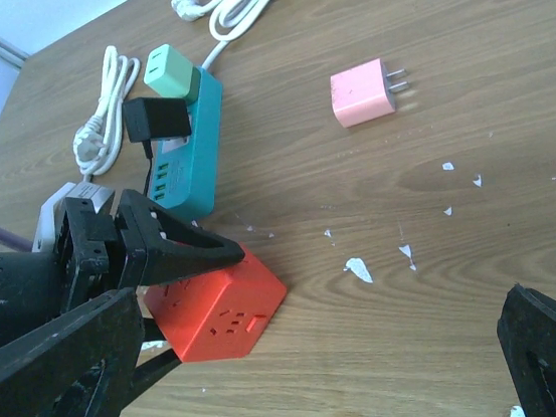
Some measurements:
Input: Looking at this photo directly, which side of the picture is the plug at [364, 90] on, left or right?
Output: right
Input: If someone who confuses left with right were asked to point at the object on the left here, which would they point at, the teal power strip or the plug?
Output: the plug
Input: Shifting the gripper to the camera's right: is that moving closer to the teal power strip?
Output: no
